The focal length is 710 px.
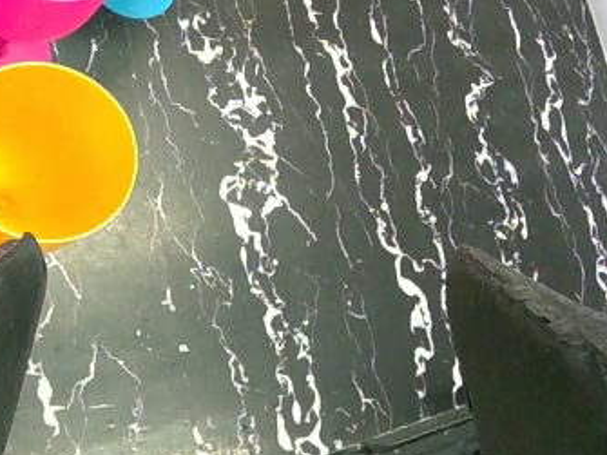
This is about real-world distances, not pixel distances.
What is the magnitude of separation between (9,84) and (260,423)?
305 millimetres

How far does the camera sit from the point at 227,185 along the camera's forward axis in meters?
0.54

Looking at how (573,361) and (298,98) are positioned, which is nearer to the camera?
(573,361)

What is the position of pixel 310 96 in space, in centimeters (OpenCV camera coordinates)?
(0.6, -11.1, 59.7)

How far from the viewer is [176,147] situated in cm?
51.9

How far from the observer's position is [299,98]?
0.59m

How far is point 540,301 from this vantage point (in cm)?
11.2

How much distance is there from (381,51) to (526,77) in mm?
194

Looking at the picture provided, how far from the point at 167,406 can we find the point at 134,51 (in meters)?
0.26

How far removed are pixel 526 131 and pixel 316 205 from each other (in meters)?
0.28

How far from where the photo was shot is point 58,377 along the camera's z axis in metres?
0.45

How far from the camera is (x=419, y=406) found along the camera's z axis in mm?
594

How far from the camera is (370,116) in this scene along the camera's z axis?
24.77 inches

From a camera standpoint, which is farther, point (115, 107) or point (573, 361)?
point (115, 107)

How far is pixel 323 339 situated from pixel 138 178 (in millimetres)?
188

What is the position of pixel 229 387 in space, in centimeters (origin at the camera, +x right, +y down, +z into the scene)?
(-5.3, 11.1, 50.8)

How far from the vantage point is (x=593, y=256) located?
2.466ft

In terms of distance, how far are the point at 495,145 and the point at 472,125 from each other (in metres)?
0.03

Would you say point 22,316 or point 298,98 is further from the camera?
point 298,98

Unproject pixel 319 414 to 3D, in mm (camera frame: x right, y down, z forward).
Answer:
(11, 137, 543)

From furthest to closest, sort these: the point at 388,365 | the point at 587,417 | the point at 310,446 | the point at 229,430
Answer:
the point at 388,365 > the point at 310,446 > the point at 229,430 > the point at 587,417

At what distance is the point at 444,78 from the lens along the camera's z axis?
68.9cm

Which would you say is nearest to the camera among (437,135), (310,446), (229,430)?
(229,430)
